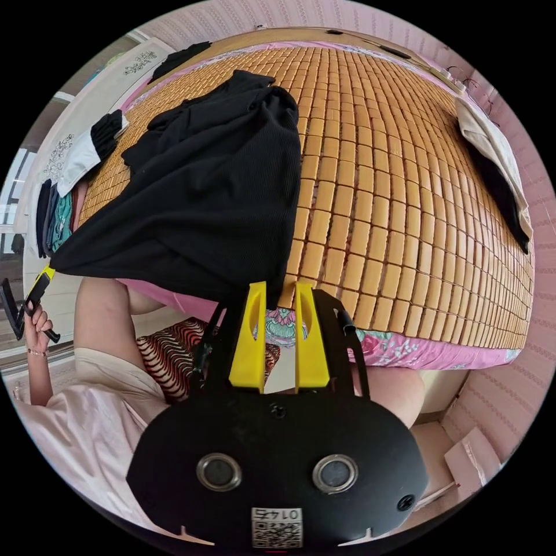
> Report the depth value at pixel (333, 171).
about 16.1 centimetres
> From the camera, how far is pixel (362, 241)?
about 16.1 centimetres
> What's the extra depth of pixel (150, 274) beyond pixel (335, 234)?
about 2.8 centimetres
